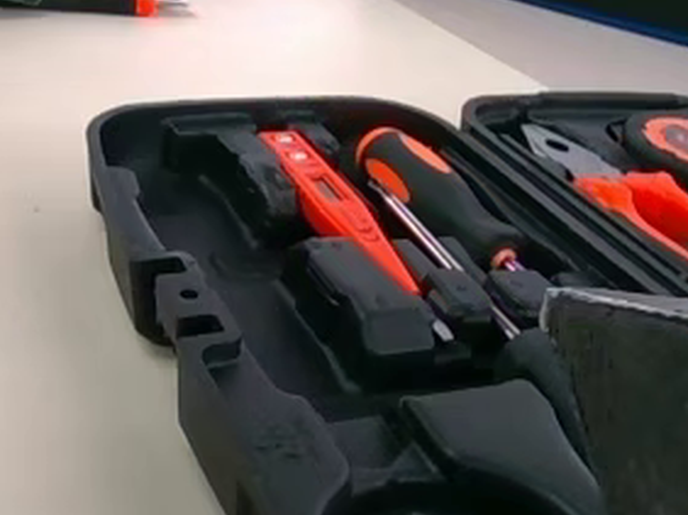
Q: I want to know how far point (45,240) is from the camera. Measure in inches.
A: Maybe 11.8 inches.
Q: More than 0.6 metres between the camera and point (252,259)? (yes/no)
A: No.
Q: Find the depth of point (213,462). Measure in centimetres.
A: The camera is 21.3 centimetres from point (213,462).
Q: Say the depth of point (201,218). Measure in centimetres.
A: Its depth is about 31.1 centimetres.
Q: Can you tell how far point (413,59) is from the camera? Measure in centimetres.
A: Looks like 52.9 centimetres.
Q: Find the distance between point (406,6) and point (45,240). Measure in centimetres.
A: Just about 38.3 centimetres.
